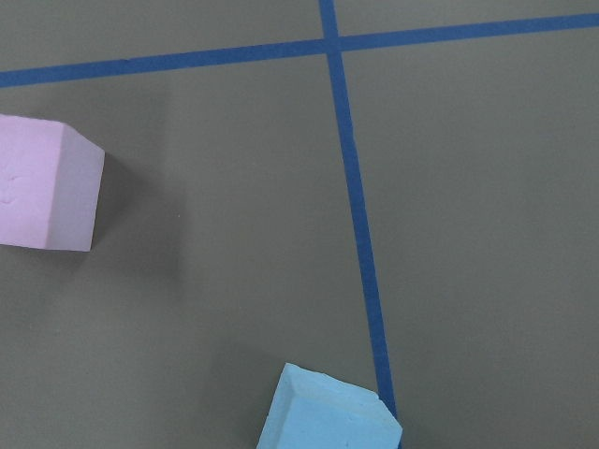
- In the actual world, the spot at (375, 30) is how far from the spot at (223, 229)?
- 16.9 cm
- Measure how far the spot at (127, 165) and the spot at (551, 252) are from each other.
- 28.9 cm
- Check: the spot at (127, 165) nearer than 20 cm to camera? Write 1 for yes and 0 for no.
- 0
